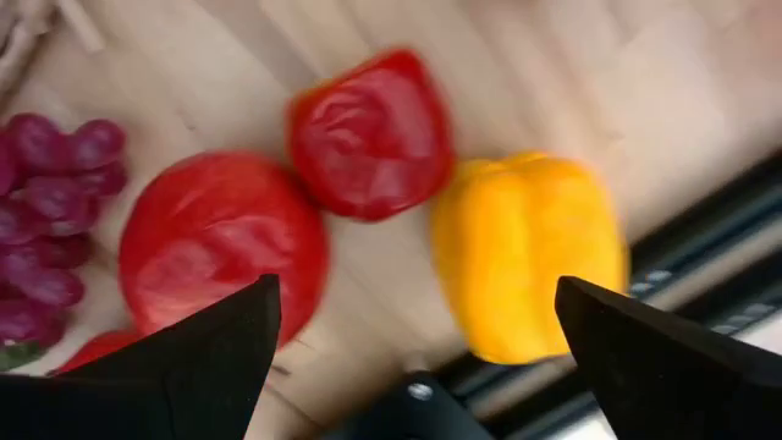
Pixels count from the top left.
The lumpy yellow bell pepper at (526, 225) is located 2.2 inches from the end effector's fingertips.
